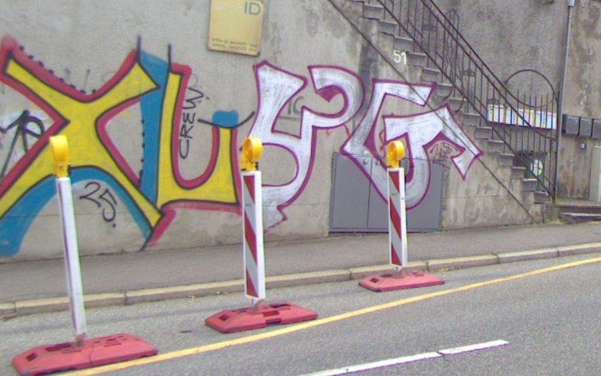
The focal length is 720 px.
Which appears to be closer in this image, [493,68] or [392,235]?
[392,235]

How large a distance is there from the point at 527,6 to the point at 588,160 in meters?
3.51

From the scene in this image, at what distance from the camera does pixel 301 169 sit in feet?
32.7

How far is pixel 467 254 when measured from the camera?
9.02 metres

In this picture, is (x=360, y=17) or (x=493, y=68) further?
(x=493, y=68)

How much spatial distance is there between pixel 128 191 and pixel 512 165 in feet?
20.3

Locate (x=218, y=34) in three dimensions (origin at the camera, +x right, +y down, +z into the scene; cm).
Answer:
(-104, -190, 932)

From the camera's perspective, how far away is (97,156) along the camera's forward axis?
350 inches

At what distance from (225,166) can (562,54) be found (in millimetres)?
8031

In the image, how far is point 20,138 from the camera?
852cm

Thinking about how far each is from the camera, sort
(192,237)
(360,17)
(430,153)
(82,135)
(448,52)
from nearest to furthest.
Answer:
(82,135), (192,237), (360,17), (430,153), (448,52)

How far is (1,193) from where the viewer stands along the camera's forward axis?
27.9 ft

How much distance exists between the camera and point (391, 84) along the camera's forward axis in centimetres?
1046

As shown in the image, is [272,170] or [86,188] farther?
[272,170]

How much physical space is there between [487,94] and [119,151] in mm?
7170

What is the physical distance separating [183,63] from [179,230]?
6.61ft

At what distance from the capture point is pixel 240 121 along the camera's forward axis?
377 inches

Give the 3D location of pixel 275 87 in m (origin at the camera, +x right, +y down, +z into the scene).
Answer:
(-0.33, -1.30, 9.70)

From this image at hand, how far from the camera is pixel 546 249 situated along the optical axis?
9.55 metres

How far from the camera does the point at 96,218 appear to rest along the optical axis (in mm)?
8908

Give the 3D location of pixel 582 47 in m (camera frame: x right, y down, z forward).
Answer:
(5.89, -2.79, 14.20)

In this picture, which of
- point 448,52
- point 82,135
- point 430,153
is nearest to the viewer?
point 82,135

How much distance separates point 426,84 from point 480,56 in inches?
109
